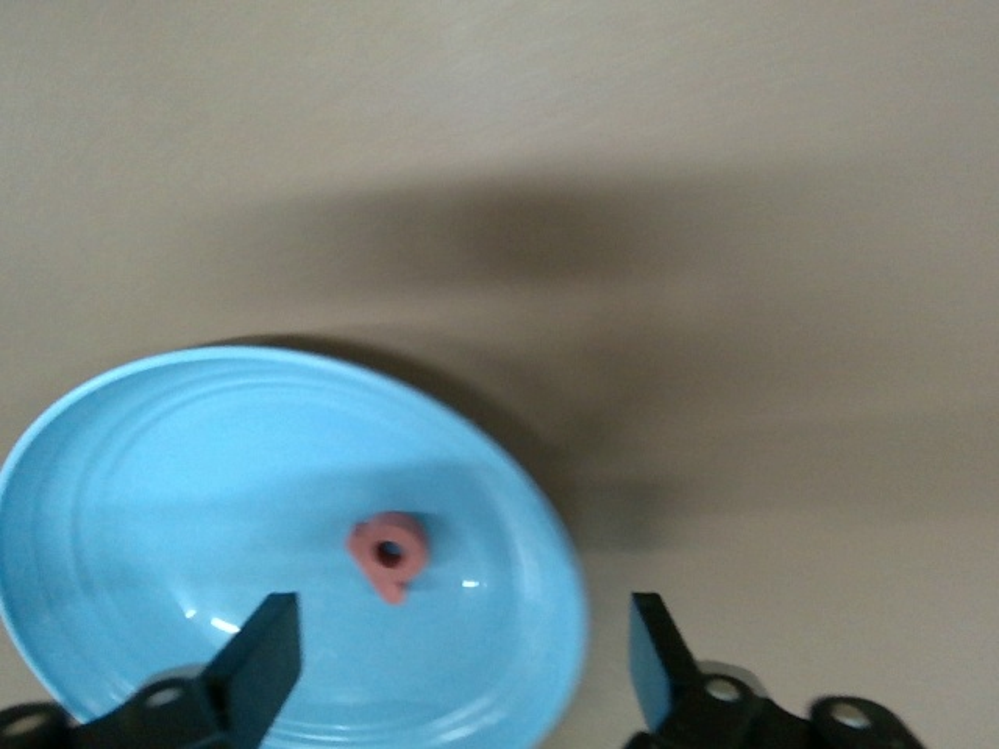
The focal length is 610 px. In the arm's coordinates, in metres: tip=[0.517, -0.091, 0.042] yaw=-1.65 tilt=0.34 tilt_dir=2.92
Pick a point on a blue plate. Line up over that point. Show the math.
Blue plate: pixel (195, 482)
Where the gripper would land: (478, 517)
Error right in the image: about -0.096 m
Error up in the image: about 0.010 m
Image right, in the arm's axes = (cos(yaw), sin(yaw)) = (cos(-1.65), sin(-1.65)) = (-0.079, -0.997)
Image up, in the arm's axes = (-sin(yaw), cos(yaw)) = (0.997, -0.079)
Move = error right * image right + error up * image up = -0.096 * (-0.079, -0.997) + 0.010 * (0.997, -0.079) = (0.018, 0.095) m
New position = tip + move = (0.517, -0.091) + (0.018, 0.095) = (0.535, 0.004) m
Length of the move = sqrt(0.018^2 + 0.095^2) = 0.097 m
Lined up to begin with (within 0.02 m)? 0.097 >= 0.02, so no
